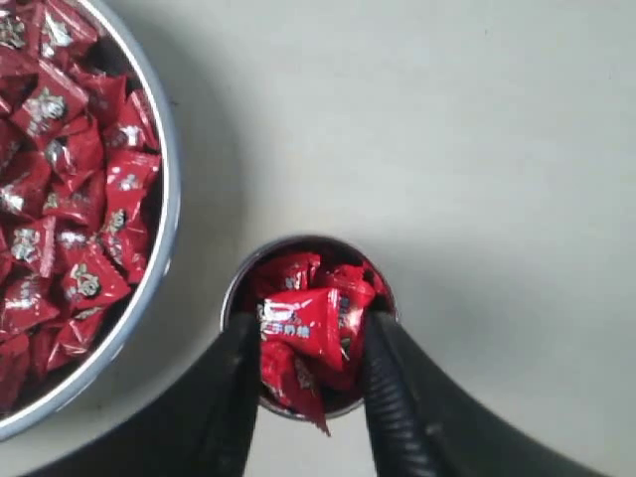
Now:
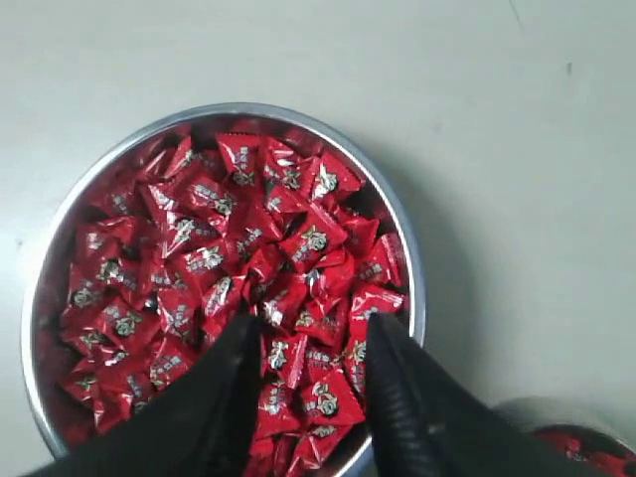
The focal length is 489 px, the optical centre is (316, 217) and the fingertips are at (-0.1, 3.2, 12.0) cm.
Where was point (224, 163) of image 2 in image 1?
out of view
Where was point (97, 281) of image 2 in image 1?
out of view
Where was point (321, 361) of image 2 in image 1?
[76, 241]
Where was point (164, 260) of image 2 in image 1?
out of view
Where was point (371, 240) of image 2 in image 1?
[121, 102]
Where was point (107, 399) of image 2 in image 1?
out of view
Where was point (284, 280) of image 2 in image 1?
[23, 161]
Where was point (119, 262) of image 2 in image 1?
out of view
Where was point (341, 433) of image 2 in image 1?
[106, 311]
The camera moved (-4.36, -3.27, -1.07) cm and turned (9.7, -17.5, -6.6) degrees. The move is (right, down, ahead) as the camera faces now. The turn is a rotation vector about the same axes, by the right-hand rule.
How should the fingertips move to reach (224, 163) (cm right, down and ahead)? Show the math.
Same point in image 1: out of view, so can't triangulate
Estimated depth ≈ 30.6 cm
Right of the camera = (x - centre x) * depth / focal length = (224 - 316) * 30.6 / 489 = -5.8 cm
Down from the camera = (y - centre y) * depth / focal length = (163 - 217) * 30.6 / 489 = -3.4 cm
From the fingertips = (right, down, depth) - fingertips = (-5.8, -3.4, 30.6) - (-0.1, 3.2, 12.0) = (-5.7, -6.6, 18.6) cm
Between the fingers? no
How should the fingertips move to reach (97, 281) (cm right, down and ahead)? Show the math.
Same point in image 1: out of view, so can't triangulate
Estimated depth ≈ 30.1 cm
Right of the camera ≈ -13.3 cm
Down from the camera ≈ 3.9 cm
From the fingertips = (right, down, depth) - fingertips = (-13.3, 3.9, 30.1) - (-0.1, 3.2, 12.0) = (-13.2, 0.7, 18.1) cm
Between the fingers? no
